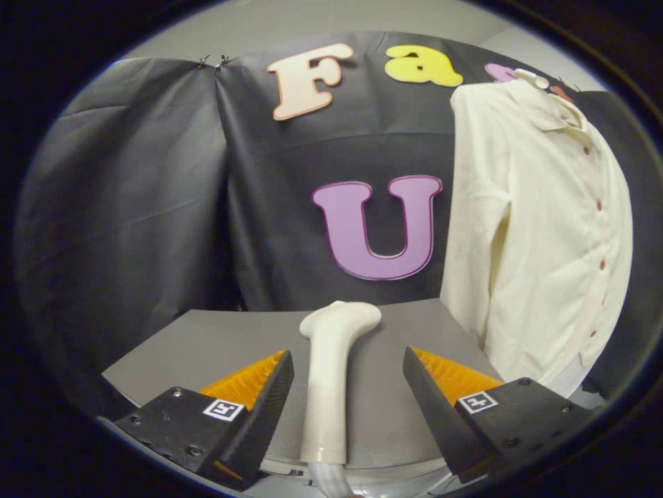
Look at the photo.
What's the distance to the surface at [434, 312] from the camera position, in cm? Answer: 30.3 centimeters
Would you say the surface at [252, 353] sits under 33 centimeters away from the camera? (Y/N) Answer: Y
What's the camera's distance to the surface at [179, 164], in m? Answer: 0.456 meters
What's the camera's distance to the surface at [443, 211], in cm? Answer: 54.1 centimeters
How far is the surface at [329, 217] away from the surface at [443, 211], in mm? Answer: 308 millimeters
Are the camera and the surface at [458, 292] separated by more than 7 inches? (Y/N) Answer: Y
